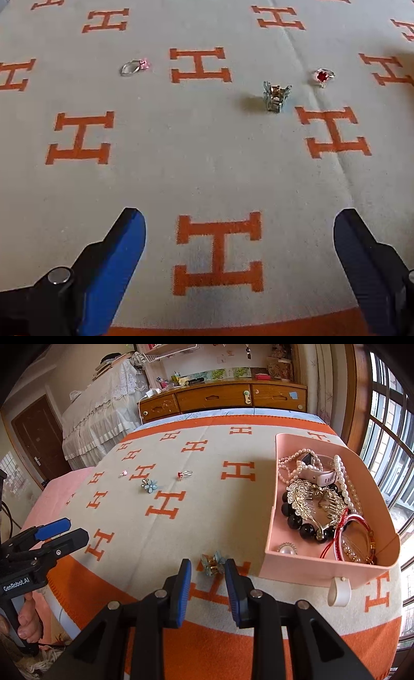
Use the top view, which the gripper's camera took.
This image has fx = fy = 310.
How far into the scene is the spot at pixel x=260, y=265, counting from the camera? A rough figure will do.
16 centimetres
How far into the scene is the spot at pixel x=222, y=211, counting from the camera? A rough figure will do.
17 centimetres
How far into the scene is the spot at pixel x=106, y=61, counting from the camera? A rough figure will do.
24 centimetres
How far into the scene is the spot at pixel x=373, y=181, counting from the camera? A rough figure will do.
18 centimetres
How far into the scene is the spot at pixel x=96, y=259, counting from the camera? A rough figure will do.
9 centimetres
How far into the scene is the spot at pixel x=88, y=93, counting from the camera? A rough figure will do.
22 centimetres
